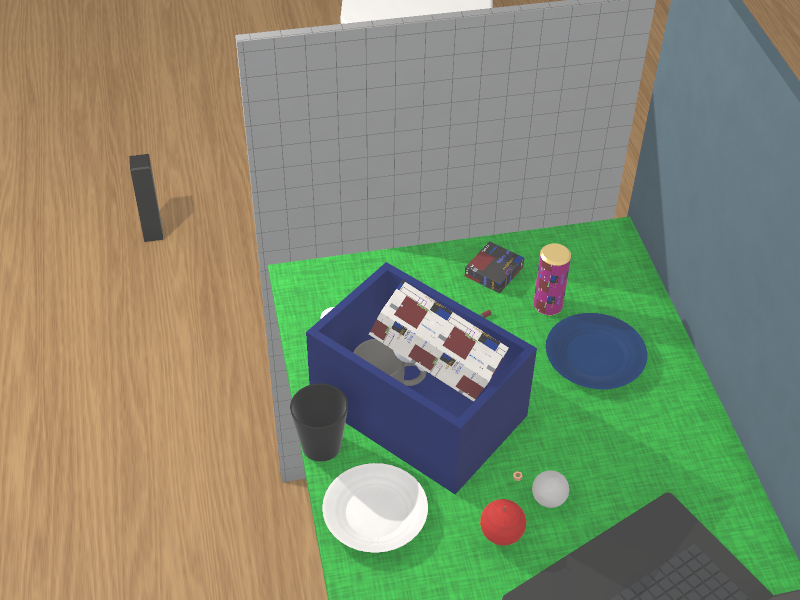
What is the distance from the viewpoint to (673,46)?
200.7cm

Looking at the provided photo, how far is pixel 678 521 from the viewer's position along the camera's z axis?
6.038ft

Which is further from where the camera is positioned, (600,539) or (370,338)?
(370,338)

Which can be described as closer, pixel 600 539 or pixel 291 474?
pixel 600 539

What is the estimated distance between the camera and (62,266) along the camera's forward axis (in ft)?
11.181

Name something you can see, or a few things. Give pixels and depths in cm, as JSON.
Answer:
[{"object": "plate", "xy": [375, 507], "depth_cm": 186.0}, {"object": "ball", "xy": [550, 489], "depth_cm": 183.1}]

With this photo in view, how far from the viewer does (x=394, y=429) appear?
1886 millimetres

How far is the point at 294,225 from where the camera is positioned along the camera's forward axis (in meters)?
2.317

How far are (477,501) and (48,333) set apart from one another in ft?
5.709

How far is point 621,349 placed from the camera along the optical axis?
6.852 feet

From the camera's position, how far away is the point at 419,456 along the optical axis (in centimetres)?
188.5

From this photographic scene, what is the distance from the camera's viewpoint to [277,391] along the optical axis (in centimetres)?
266.4

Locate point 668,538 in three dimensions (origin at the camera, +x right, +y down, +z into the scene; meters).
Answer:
(0.405, 0.360, 1.819)

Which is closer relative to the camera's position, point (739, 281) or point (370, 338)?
point (739, 281)

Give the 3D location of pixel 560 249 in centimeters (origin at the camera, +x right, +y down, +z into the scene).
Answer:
(27.6, -8.7, 207.0)

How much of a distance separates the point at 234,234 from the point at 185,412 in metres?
0.657

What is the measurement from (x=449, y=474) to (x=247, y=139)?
0.714m

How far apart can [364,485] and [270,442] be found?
1.144 meters
